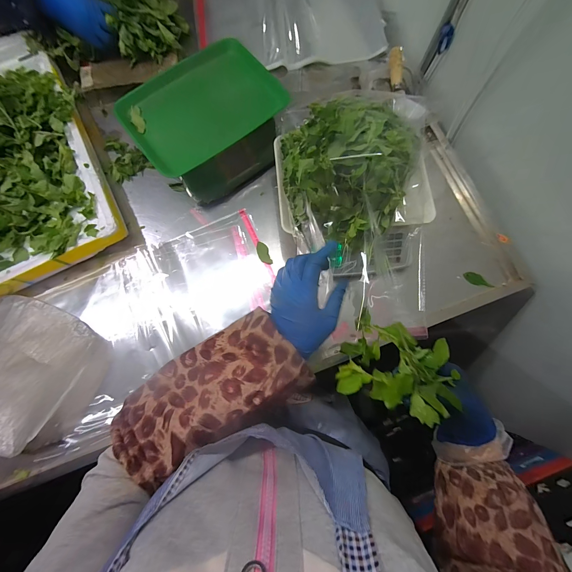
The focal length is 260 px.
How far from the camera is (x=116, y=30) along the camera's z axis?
1.920 ft

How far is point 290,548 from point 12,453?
563mm

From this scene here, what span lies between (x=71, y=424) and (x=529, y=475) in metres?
0.999

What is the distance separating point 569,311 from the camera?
0.572m

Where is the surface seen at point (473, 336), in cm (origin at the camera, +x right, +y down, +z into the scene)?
(60.6, 16.2, 84.9)

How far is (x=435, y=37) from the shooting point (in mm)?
539

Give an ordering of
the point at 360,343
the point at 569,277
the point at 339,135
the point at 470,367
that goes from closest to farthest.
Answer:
the point at 360,343 → the point at 339,135 → the point at 569,277 → the point at 470,367

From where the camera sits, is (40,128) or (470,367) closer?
(40,128)

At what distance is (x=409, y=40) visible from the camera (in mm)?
592

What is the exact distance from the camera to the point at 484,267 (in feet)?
1.825

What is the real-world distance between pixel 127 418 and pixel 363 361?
0.279 m

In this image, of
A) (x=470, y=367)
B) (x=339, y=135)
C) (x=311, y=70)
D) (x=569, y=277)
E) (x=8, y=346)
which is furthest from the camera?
(x=470, y=367)

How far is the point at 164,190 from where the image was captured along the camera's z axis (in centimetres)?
59.7

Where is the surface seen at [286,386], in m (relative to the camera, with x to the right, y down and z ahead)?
(0.000, 0.107, 0.279)

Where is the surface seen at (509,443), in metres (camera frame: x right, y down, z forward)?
(0.264, 0.186, 0.311)

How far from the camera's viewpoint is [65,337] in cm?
51.6

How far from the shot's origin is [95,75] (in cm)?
66.5

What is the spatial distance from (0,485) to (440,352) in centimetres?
71.8

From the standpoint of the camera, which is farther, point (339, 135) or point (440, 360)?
point (339, 135)

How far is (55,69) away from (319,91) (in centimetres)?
62.2

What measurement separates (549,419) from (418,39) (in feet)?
3.081

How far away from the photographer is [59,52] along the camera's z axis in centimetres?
61.0

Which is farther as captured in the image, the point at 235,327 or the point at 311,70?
the point at 311,70
